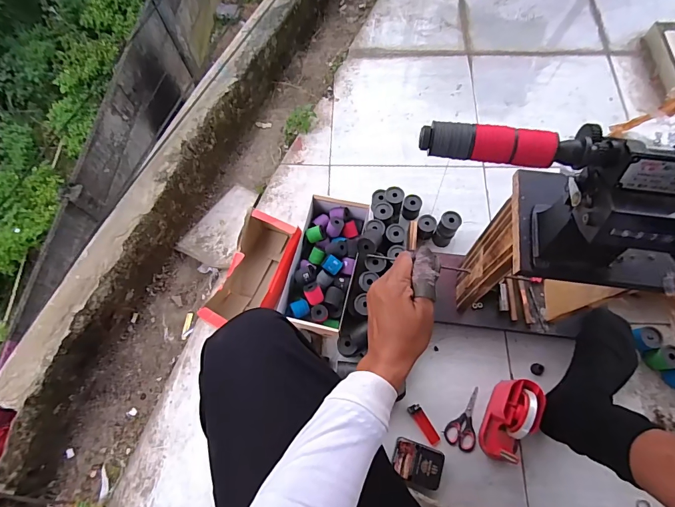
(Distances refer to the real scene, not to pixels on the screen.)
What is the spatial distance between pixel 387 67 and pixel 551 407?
0.965 m

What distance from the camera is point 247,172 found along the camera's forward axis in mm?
1045

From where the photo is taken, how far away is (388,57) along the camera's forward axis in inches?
44.32

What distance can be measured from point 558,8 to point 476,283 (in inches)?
44.59

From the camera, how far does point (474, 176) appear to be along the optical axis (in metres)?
0.963

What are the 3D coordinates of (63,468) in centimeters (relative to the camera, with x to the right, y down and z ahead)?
(-56.2, 44.0, 76.9)

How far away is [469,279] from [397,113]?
0.575 m

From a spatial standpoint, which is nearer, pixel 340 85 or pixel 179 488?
pixel 179 488

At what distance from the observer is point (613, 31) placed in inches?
44.93

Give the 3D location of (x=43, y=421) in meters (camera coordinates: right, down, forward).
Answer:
(-0.575, 0.328, 0.734)

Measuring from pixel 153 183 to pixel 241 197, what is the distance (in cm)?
21.2

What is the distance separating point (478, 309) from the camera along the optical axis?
0.766 m

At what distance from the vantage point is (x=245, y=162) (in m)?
1.056

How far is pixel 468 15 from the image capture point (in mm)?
1182

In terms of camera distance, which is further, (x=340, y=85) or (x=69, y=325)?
(x=340, y=85)

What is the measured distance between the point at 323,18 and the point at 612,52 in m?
0.896

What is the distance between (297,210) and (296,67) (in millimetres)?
542

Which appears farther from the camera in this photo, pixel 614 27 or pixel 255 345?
pixel 614 27

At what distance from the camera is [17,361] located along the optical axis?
2.308 feet

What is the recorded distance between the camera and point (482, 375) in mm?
782

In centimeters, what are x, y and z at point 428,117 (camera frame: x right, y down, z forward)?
(25.2, -37.6, 104.0)

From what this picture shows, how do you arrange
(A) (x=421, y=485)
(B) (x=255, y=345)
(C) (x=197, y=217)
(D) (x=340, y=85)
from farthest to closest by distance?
(D) (x=340, y=85) → (C) (x=197, y=217) → (A) (x=421, y=485) → (B) (x=255, y=345)

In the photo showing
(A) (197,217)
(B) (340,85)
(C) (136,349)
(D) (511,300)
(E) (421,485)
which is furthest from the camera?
(B) (340,85)
